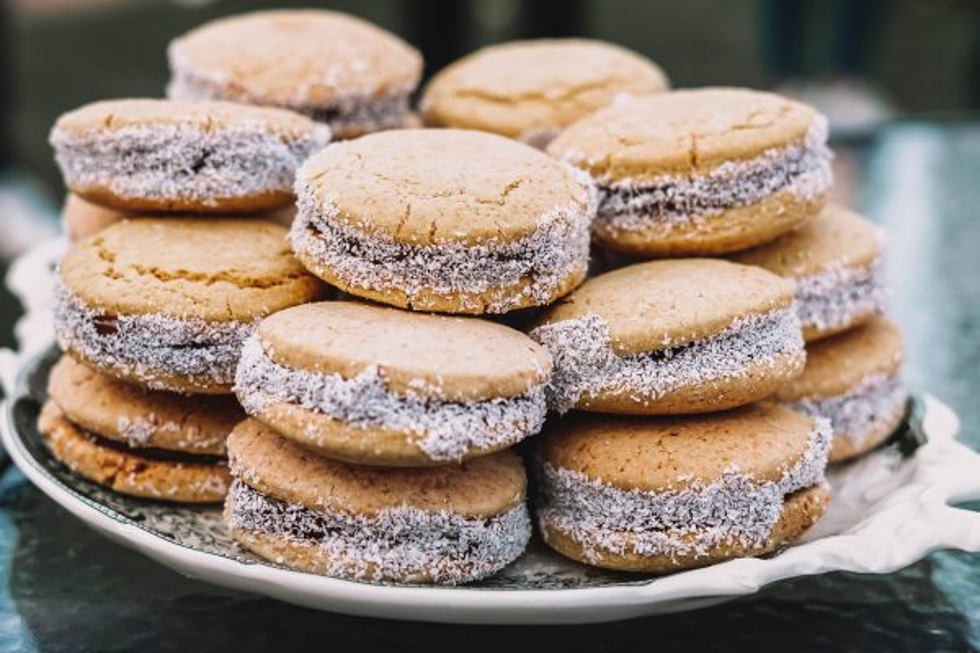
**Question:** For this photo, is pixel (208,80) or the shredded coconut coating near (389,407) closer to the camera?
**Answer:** the shredded coconut coating near (389,407)

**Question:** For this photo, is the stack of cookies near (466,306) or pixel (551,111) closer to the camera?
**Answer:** the stack of cookies near (466,306)

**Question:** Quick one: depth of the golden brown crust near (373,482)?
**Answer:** 15.4 inches

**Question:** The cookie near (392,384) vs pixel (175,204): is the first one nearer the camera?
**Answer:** yes

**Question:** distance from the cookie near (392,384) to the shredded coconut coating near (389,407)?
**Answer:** 0.2 inches

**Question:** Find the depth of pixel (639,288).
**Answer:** 16.5 inches

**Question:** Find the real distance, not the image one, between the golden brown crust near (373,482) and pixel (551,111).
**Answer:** 6.0 inches

